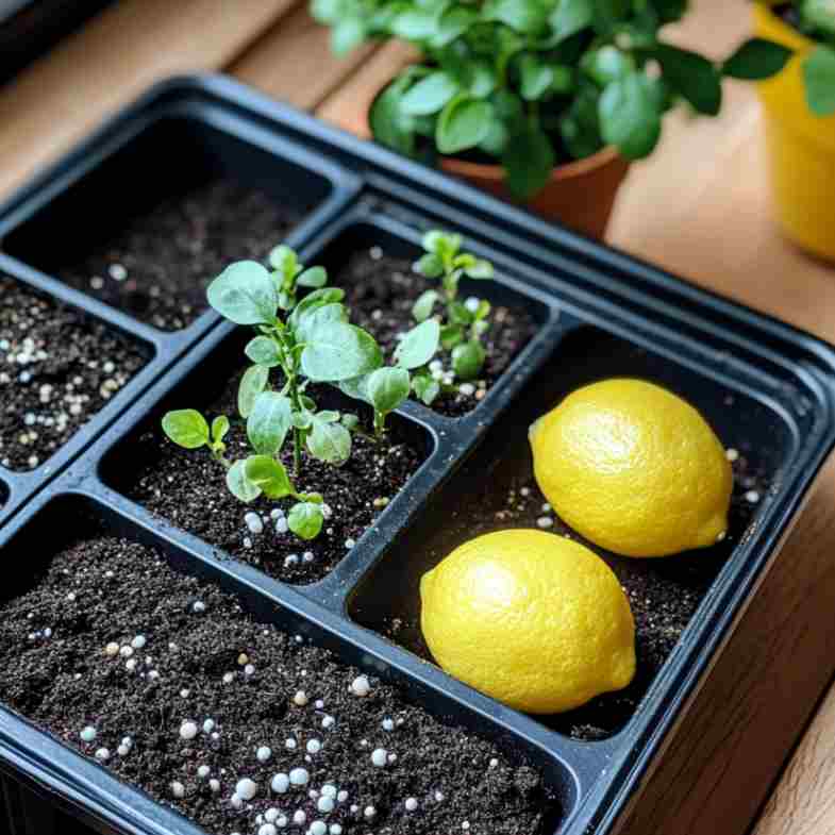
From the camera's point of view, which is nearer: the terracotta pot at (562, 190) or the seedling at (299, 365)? seedling
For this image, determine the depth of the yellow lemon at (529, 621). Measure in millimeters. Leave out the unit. 768
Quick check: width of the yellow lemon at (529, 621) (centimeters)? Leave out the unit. 7
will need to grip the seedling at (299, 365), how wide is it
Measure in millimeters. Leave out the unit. 91
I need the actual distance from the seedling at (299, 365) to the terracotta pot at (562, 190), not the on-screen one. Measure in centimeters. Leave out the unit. 22
